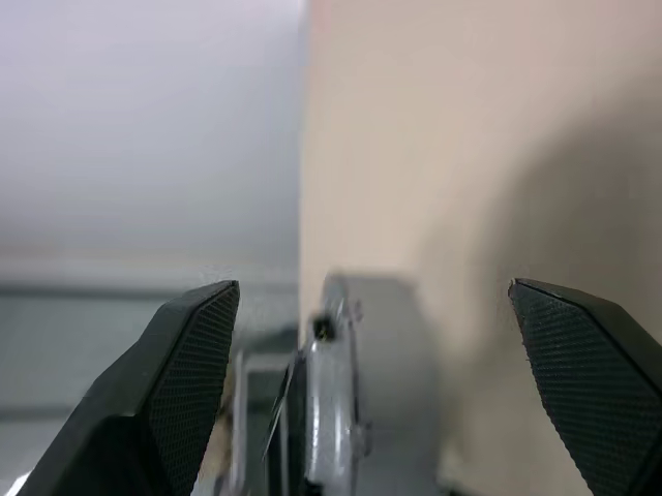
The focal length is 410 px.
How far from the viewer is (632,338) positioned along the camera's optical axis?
6.8 cm

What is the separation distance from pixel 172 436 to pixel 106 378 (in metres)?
0.014

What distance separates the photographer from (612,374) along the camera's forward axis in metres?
0.067

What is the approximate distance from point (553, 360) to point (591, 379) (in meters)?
0.011

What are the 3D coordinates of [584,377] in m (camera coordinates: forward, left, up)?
(0.073, -0.047, -0.023)

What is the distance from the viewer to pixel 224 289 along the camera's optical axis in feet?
0.309

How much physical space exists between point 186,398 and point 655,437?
7.2 cm

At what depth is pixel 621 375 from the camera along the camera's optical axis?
0.065m

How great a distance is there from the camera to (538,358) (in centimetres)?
8.9

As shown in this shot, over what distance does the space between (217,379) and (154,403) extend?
0.089ft

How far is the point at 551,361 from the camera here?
0.275 feet

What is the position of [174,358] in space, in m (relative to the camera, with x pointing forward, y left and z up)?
(0.065, 0.024, -0.018)

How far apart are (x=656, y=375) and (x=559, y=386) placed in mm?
22

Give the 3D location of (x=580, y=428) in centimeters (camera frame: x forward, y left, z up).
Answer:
(7.5, -4.7, -3.3)

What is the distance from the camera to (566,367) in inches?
3.11

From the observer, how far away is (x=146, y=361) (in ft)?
0.209

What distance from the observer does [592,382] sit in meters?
0.071

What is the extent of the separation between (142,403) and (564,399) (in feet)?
0.251
